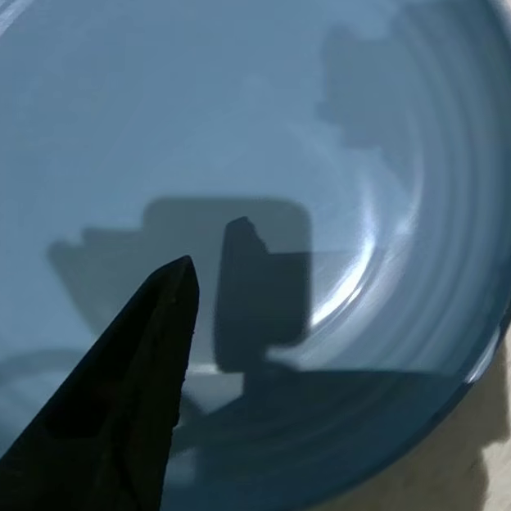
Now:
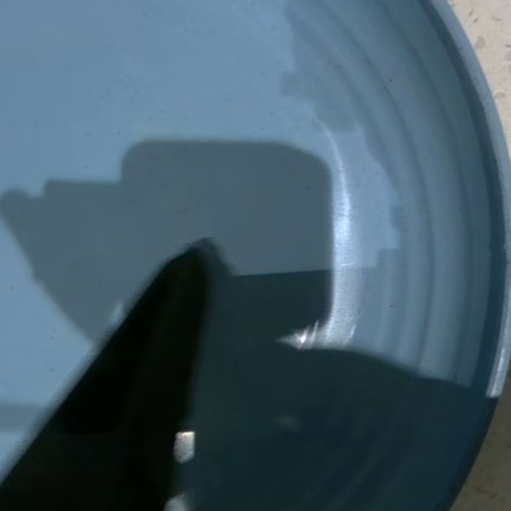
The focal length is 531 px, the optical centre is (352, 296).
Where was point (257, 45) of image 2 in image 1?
[341, 16]
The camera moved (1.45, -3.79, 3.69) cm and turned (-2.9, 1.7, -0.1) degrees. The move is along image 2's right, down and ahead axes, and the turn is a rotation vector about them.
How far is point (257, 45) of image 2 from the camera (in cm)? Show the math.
Match in image 1: (341, 16)
Lens distortion: small
With the camera's turn undone = (341, 16) rotated by (2.9, -1.7, 0.1) degrees = (325, -20)
Shift in x = 325 − 257 = 68 px
Pixels from centre = 325 − 352 = -27 px
Depth = (focal length × move right − pixels from centre × move ahead) ÷ shift = (531 × 1.45 − (-27) × 3.69) ÷ 68 = (769.95 − (-99.63)) ÷ 68 = 869.58 ÷ 68 = 12.8 cm
